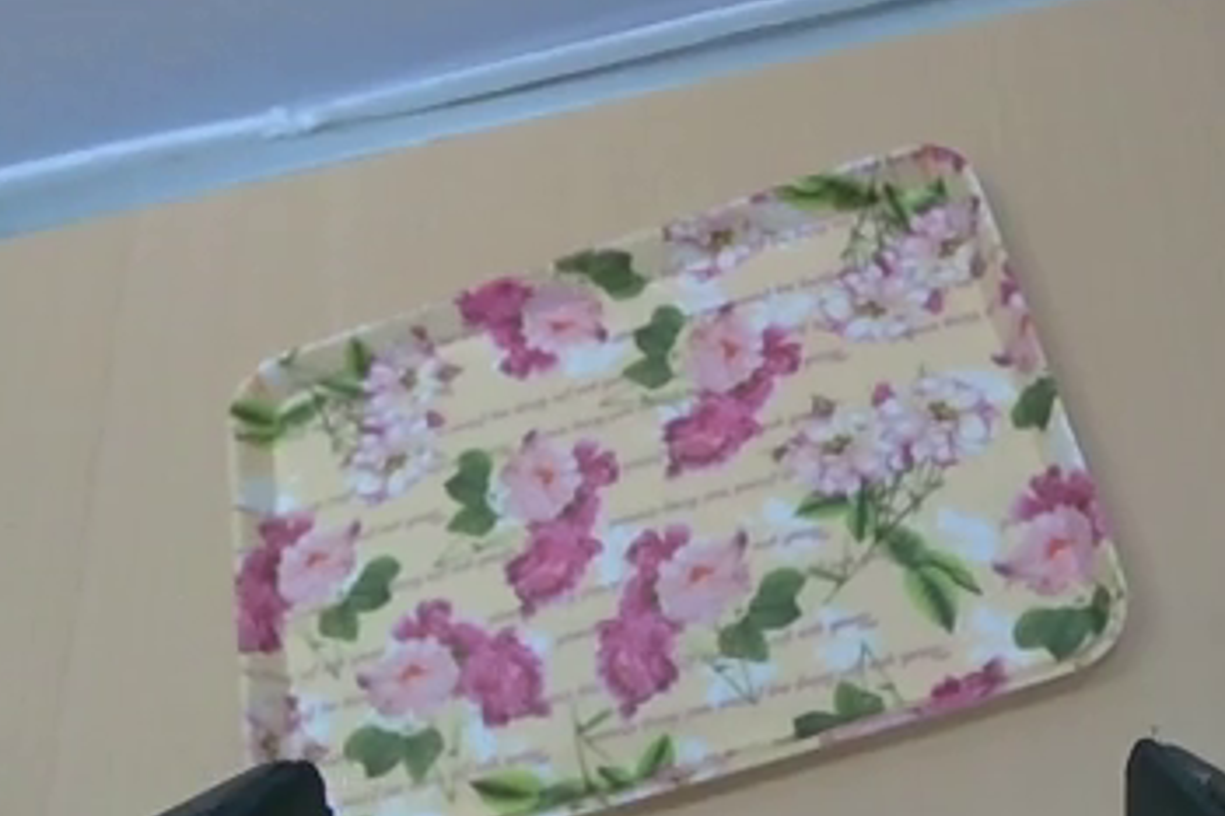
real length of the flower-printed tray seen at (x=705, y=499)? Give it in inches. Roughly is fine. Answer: About 12 in.
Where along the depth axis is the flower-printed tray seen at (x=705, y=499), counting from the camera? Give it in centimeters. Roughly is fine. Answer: About 48 cm.
